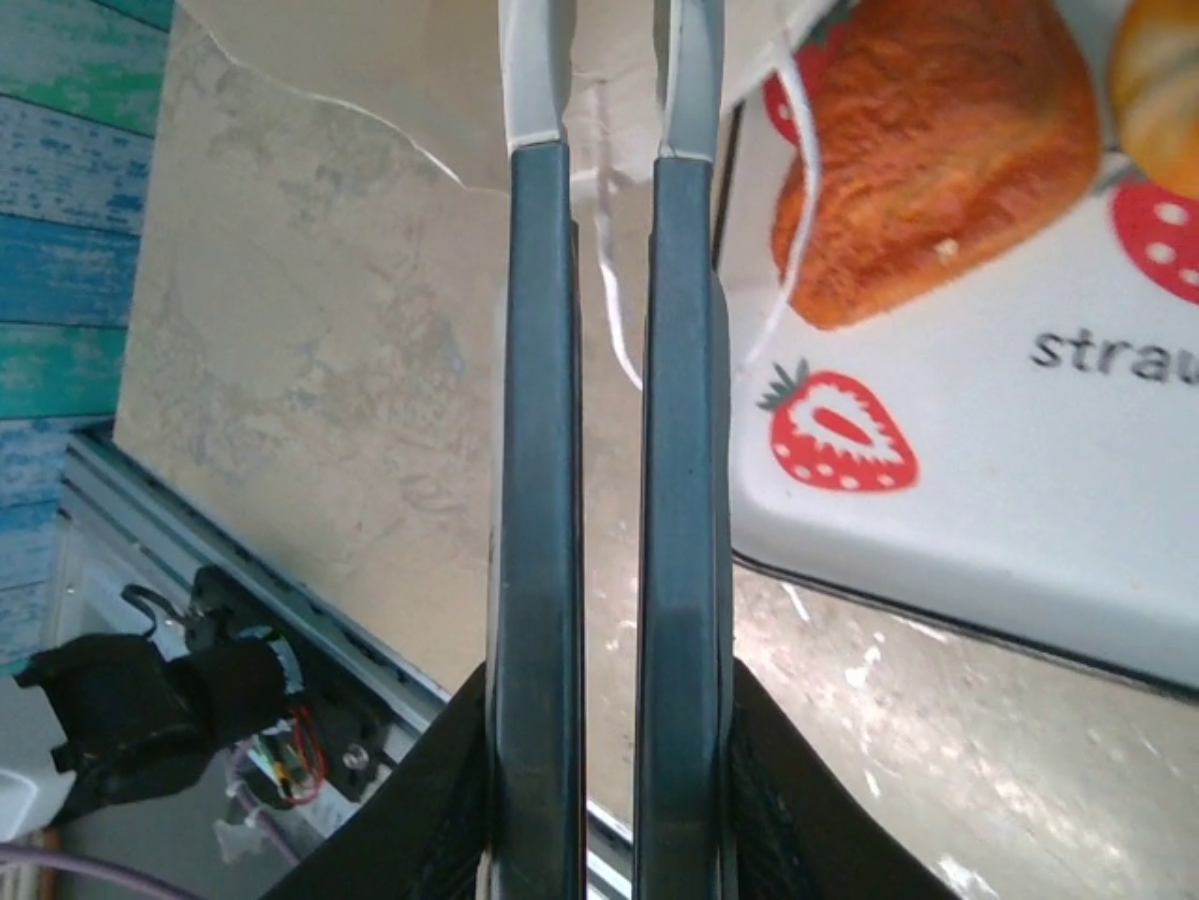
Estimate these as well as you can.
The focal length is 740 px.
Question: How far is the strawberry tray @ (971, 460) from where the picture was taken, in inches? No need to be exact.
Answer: 11 inches

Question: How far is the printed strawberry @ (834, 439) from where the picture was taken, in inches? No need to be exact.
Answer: 12 inches

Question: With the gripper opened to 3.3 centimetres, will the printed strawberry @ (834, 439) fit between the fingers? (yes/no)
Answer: no

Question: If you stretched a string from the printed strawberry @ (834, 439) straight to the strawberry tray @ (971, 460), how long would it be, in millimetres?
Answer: 50 millimetres

